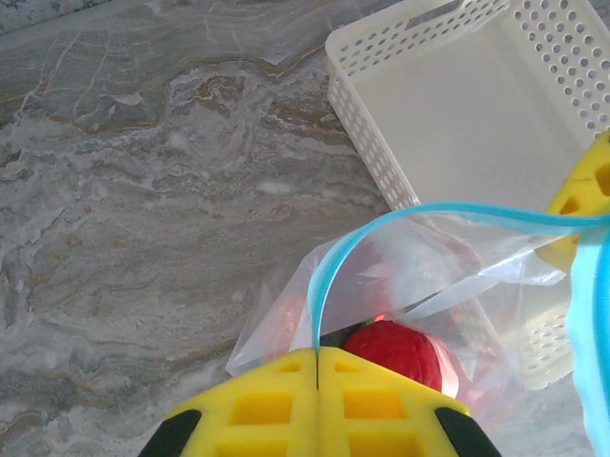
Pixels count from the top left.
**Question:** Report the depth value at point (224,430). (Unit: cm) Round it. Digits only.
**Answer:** 6

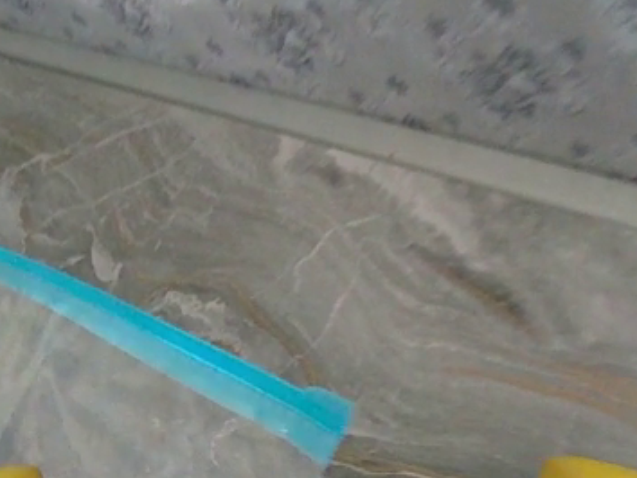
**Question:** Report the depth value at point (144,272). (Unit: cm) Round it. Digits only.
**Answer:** 36

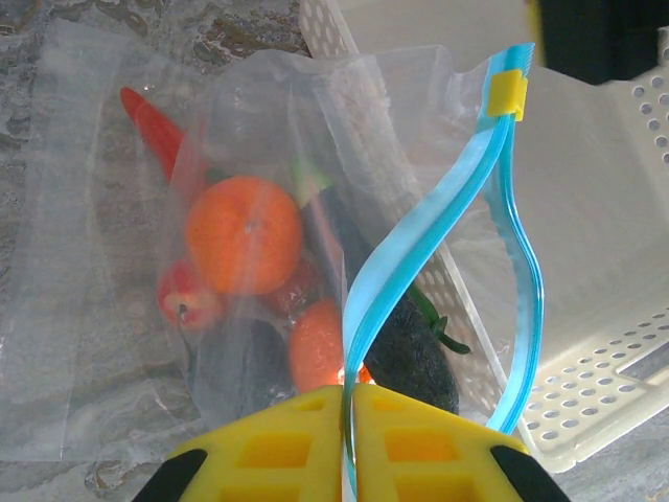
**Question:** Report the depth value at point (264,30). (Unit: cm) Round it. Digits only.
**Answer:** 30

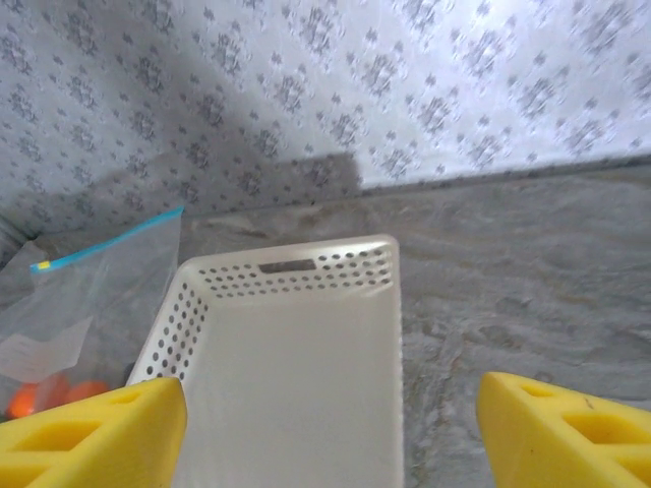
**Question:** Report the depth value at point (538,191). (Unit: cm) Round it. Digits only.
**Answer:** 49

